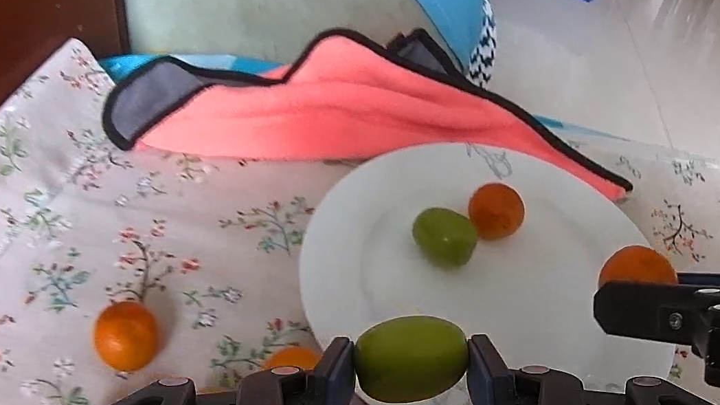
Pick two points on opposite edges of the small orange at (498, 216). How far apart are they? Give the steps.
Actual size ≈ 3.2 cm
Opposite edges: (483, 185), (509, 236)
Size in the image = √((509 − 483)² + (236 − 185)²) = 57 px
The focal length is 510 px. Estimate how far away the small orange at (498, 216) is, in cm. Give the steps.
Distance = focal length × actual size ÷ size in the image = 510 × 3.2 ÷ 57 = 28.6 cm
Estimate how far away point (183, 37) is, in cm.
40.6
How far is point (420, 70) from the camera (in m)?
0.333
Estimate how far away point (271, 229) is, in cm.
27.8
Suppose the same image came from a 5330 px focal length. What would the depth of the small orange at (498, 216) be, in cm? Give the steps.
Distance = focal length × actual size ÷ size in the image = 5330 × 3.2 ÷ 57 = 299.2 cm
